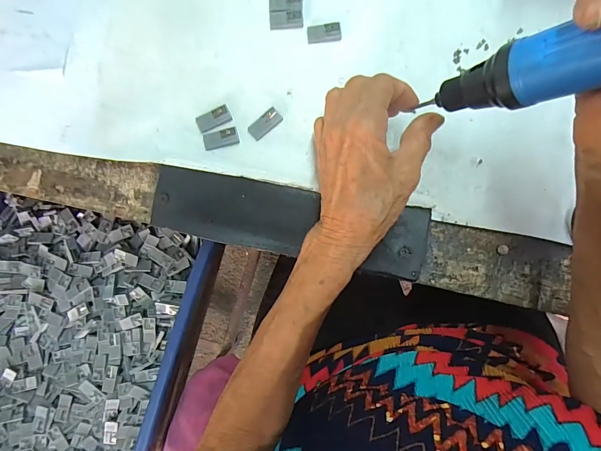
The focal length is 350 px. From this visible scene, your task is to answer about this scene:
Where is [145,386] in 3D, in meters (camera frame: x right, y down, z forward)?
(-0.175, 0.181, 0.399)

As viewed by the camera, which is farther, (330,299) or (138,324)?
(138,324)

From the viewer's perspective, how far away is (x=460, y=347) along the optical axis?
0.319m

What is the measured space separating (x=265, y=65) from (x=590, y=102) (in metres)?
0.223

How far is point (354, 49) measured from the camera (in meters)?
0.294

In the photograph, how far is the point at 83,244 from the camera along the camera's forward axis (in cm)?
41.1

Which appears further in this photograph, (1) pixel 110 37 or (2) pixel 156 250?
(2) pixel 156 250

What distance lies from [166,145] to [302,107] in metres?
0.115

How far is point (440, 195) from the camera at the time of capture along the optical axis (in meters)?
0.279

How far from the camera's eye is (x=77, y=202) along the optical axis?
0.290 m

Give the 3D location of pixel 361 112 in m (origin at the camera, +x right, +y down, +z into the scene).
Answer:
(0.037, -0.068, 0.210)

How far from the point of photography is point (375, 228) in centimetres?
21.8

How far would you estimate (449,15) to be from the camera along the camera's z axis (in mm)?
293

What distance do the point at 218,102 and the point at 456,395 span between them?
0.980ft

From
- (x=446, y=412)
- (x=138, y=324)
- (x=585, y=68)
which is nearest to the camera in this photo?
(x=585, y=68)

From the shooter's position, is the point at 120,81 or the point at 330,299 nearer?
the point at 330,299

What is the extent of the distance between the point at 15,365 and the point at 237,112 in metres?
0.392

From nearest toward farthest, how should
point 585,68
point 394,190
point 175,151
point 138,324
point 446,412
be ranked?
point 585,68 → point 394,190 → point 446,412 → point 175,151 → point 138,324

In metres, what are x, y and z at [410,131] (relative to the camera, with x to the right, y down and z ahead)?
(0.074, -0.063, 0.235)

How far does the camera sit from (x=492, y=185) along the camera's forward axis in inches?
10.85

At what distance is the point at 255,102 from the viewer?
0.293 m

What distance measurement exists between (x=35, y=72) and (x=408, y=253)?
340 mm

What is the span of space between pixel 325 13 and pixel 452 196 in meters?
0.184
